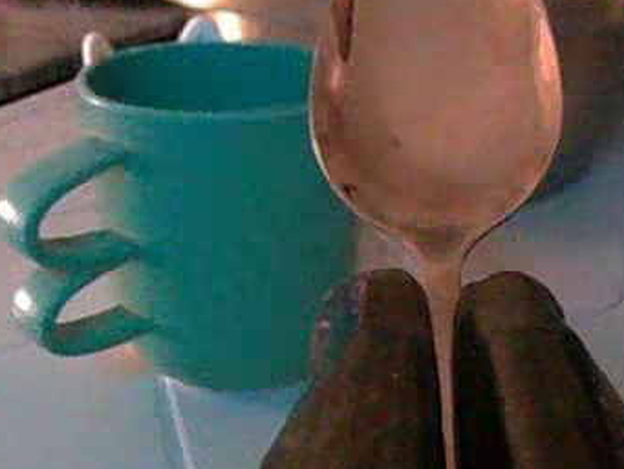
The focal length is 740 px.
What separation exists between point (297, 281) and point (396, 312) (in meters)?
0.114

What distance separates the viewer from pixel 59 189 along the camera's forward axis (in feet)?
0.553

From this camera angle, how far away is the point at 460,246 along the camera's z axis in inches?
4.56

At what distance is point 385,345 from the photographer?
0.242 ft

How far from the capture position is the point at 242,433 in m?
0.202

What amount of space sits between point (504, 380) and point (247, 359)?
144 millimetres

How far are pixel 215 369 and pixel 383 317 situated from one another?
13.6cm

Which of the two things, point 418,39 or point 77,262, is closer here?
point 418,39

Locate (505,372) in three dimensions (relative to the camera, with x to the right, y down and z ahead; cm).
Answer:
(1.9, 1.3, 7.0)

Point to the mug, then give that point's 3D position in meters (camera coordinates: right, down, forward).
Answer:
[198,206], at (-0.027, -0.007, 0.180)

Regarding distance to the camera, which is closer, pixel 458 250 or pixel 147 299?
pixel 458 250

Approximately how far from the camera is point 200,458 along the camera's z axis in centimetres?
19.3

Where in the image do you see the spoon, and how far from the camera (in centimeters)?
(436, 66), 11.9 centimeters

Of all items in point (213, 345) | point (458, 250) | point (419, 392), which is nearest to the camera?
point (419, 392)

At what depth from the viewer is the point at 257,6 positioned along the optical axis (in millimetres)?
298

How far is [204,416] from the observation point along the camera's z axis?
0.208 metres

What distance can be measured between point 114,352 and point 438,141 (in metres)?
0.153

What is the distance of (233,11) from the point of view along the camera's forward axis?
30.7 cm

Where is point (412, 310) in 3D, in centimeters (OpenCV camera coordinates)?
(1.2, 0.9, 8.4)
